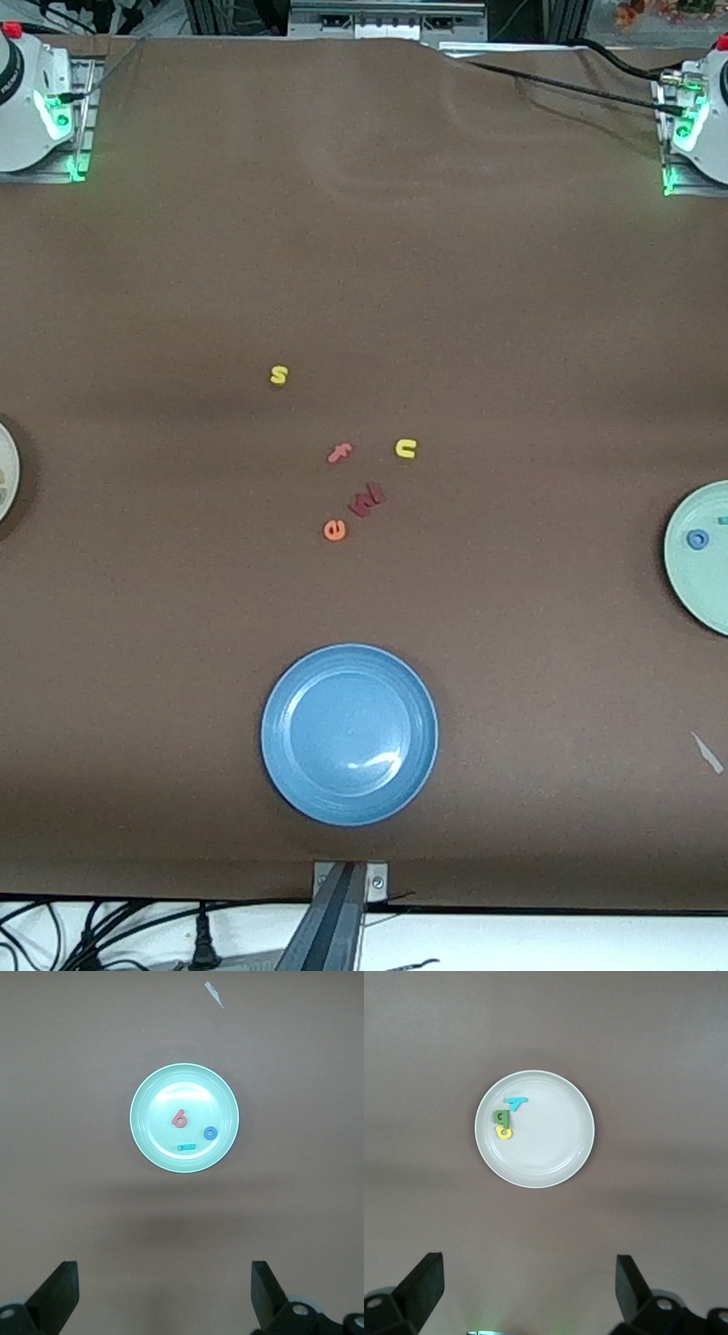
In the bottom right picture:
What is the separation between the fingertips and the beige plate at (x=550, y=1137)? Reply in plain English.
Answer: I'd put it at 355 mm.
